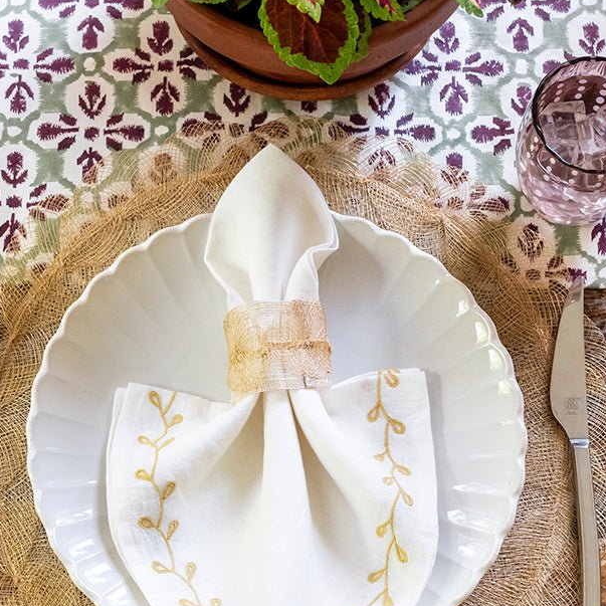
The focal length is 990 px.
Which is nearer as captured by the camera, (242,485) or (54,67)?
(242,485)

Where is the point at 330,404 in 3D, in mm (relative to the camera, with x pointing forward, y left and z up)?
(729, -20, -75)

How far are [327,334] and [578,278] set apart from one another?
8.7 inches

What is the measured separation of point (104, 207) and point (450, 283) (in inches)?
11.8

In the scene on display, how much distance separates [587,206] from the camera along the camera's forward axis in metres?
0.83

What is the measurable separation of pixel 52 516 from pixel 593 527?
1.32 feet

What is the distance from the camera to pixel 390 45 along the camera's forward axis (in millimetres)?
729

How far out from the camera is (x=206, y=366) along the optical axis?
31.0 inches

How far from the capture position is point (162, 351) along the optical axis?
78 cm

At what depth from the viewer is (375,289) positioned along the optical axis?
0.79 m

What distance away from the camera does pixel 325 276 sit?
79 cm

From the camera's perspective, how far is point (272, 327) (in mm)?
716

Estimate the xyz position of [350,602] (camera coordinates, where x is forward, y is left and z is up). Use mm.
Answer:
(694, -33, -209)

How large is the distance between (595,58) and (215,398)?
422mm

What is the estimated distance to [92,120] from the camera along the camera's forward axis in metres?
0.87

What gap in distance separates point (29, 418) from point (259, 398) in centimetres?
17

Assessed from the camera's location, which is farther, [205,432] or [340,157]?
[340,157]

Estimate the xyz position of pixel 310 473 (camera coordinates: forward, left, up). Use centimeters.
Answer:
(72, -1, -12)

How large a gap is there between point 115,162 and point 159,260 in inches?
5.1

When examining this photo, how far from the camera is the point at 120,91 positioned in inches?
34.7
